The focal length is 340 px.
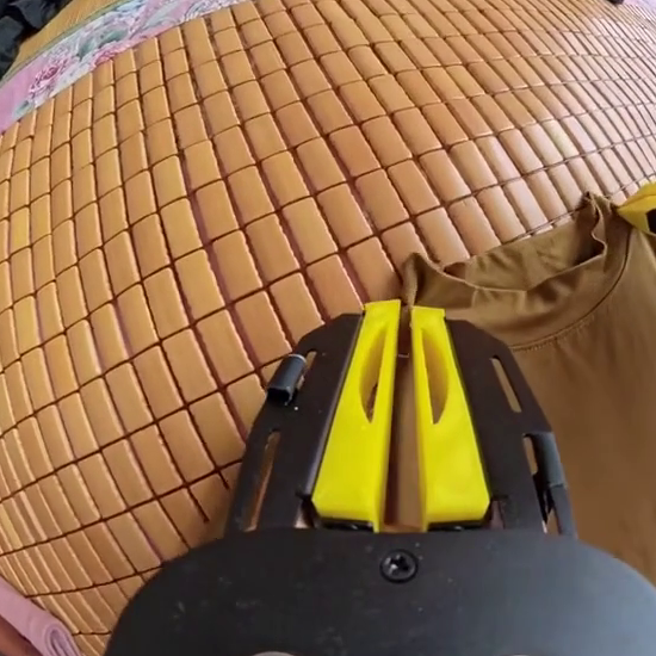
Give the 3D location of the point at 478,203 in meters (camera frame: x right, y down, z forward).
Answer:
(0.102, -0.087, 0.205)

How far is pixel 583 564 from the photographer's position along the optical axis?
3.8 centimetres

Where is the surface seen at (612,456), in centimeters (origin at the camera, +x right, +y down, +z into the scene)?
(19.8, 10.0, 17.5)

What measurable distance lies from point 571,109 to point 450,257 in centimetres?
21.8

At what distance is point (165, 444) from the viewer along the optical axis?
196 mm

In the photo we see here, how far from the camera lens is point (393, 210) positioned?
20.6cm

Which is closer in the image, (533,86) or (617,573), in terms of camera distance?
(617,573)

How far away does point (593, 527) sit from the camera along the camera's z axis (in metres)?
0.169

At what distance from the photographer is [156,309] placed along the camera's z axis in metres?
0.206

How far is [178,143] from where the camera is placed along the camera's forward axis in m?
0.224

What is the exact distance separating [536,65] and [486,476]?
37.4 centimetres

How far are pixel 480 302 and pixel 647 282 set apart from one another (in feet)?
0.544

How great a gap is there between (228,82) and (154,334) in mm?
200

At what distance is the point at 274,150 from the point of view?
0.711ft

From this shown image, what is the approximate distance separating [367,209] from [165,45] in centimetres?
27.4

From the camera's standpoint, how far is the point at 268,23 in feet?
0.778

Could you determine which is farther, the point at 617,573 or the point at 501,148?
the point at 501,148

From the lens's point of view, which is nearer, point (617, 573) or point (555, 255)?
point (617, 573)

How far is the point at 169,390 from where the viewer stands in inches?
7.86

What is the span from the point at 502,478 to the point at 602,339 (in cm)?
20.2

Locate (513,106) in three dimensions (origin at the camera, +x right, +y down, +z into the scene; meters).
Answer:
(0.149, -0.190, 0.217)
